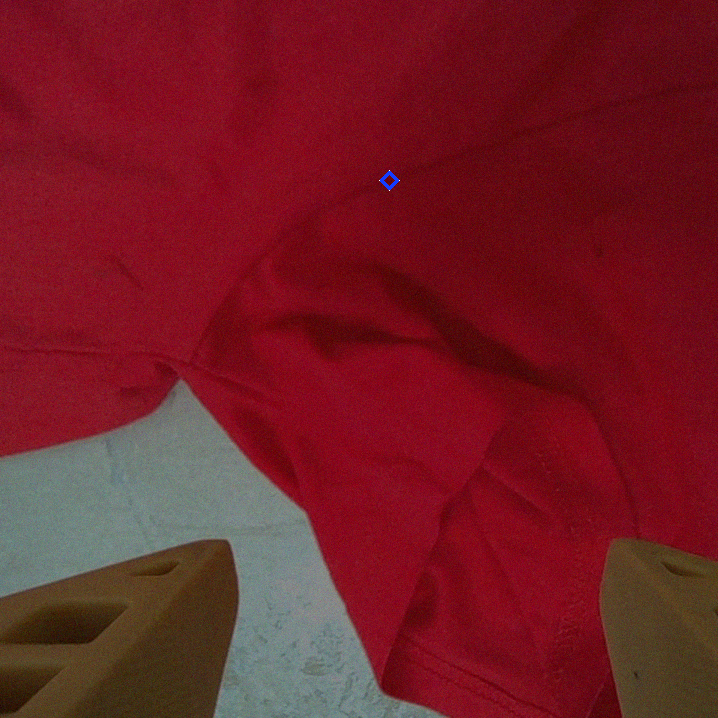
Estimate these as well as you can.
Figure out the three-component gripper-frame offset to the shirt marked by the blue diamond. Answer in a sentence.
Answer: Head 0.9 cm left, 4.2 cm up and 10.2 cm forward.
